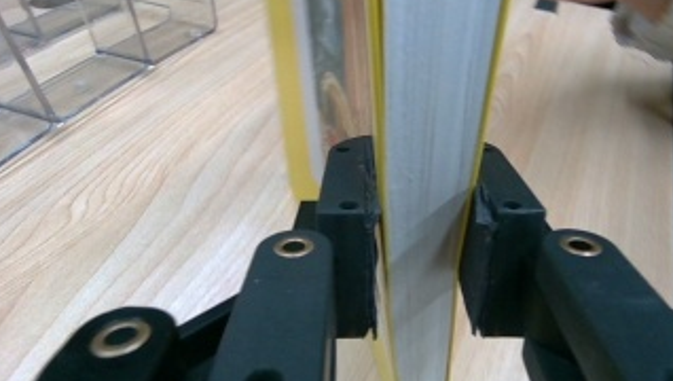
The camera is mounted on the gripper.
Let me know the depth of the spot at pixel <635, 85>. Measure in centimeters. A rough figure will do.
Close to 32 cm.
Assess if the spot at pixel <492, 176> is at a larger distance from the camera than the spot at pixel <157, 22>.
no
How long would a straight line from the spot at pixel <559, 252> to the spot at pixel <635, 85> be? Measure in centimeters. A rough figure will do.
Looks like 33 cm.
